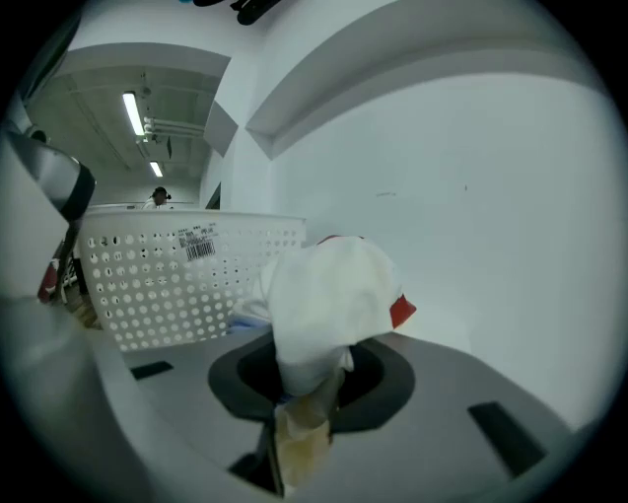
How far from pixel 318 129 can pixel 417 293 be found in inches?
23.08

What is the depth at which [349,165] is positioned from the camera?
0.377 m

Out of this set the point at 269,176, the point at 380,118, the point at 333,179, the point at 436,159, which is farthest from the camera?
the point at 269,176

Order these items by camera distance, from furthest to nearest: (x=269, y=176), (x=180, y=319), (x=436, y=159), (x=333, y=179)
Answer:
(x=269, y=176) → (x=333, y=179) → (x=436, y=159) → (x=180, y=319)

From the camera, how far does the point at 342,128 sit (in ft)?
1.221

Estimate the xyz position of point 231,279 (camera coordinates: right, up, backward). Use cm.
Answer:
(-11.8, -4.0, -19.4)

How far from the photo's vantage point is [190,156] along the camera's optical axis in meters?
2.806

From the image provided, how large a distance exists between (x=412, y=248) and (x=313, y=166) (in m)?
0.412

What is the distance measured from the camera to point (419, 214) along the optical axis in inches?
10.57

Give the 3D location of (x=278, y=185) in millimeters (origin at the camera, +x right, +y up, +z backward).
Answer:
(-167, 309, -654)

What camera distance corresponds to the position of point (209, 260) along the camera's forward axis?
0.169 metres

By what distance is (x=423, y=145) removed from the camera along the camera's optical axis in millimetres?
234

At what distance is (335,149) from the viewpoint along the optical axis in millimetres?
403

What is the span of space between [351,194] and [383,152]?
0.137 m

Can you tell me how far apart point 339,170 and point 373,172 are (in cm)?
11.1

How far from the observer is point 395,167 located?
0.289m

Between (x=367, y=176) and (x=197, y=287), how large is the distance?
416mm

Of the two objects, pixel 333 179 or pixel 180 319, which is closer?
pixel 180 319

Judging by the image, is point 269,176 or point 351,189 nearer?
point 351,189

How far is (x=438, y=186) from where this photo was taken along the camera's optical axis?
0.232m

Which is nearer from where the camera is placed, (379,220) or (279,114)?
(379,220)

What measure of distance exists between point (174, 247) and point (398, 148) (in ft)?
1.487

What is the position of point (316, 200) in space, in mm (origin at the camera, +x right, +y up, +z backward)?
(10, 171, -483)
